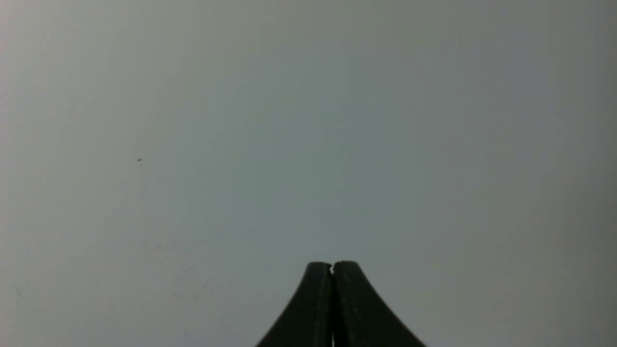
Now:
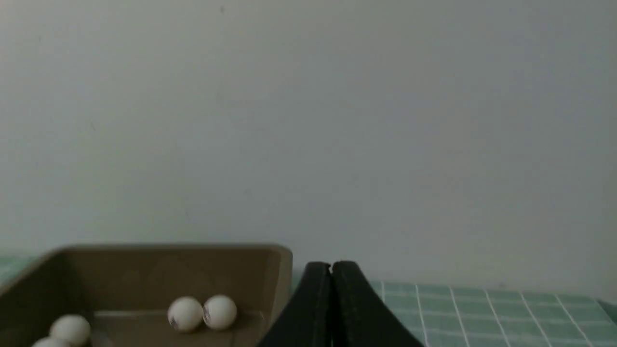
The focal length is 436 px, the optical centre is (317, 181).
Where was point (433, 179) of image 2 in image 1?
hidden
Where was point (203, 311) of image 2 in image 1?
out of view
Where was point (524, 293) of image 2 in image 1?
out of view
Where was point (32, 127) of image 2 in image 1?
out of view
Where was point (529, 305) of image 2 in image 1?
out of view
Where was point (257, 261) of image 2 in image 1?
out of view
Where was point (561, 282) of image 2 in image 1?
out of view
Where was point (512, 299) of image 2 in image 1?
out of view
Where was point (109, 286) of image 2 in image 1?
out of view
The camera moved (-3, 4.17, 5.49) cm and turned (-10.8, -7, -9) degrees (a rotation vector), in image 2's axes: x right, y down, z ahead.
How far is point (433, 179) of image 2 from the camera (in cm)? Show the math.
Match in image 1: hidden, so can't triangulate
Depth ≈ 57.6 cm
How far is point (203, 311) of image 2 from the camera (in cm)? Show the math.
Match in image 1: out of view, so can't triangulate
Depth ≈ 54.4 cm
